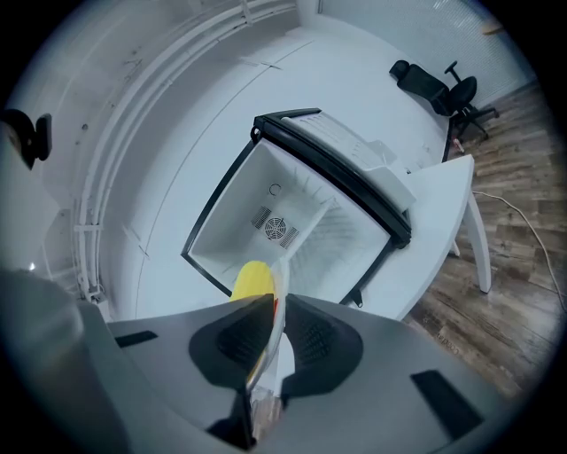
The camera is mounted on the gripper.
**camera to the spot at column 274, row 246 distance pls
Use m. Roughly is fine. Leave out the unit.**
0.53

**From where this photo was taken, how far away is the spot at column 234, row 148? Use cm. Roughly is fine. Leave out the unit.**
98

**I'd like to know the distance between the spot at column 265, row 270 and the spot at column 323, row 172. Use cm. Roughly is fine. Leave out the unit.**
26

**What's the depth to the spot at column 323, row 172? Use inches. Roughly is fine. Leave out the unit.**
11

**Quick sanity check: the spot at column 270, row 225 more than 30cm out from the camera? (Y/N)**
Y

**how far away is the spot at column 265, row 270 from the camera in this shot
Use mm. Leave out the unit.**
151

